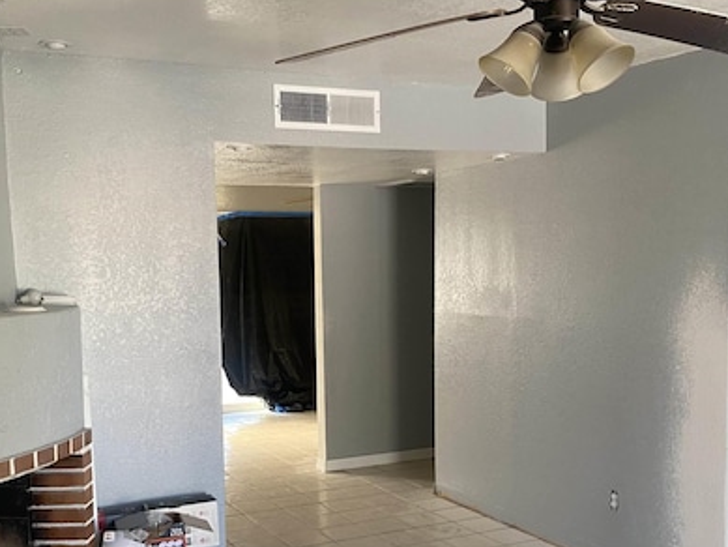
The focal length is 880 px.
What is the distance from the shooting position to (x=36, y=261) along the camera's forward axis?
3.44 metres

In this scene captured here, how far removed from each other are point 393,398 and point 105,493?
126 inches

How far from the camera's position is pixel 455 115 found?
4.30m

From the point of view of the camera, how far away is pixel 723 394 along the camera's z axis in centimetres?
357

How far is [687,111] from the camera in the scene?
3.74 m

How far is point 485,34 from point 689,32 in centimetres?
139

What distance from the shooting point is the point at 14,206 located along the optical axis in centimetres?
340

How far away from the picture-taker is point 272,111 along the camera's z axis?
3.87m

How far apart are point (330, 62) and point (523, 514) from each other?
8.65 ft

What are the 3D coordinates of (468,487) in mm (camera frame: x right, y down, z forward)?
(638, 1306, 5271)

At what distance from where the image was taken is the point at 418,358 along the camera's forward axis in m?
6.56

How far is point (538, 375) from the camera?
4628 mm

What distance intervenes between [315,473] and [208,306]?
2.85m

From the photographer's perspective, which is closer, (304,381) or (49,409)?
(49,409)

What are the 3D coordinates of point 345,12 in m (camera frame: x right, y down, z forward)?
(-0.06, -0.87, 3.00)

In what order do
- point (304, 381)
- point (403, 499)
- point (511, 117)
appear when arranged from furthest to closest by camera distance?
point (304, 381) → point (403, 499) → point (511, 117)

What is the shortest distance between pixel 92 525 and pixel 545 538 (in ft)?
8.07

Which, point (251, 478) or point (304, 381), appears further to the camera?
point (304, 381)

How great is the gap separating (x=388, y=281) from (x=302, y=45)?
126 inches

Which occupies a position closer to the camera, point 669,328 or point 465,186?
point 669,328

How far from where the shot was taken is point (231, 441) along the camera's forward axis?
25.1ft

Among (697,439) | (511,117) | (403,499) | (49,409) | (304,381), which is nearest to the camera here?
(49,409)

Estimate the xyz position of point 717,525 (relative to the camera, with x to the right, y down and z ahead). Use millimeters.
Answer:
(1460, 1040, 3593)
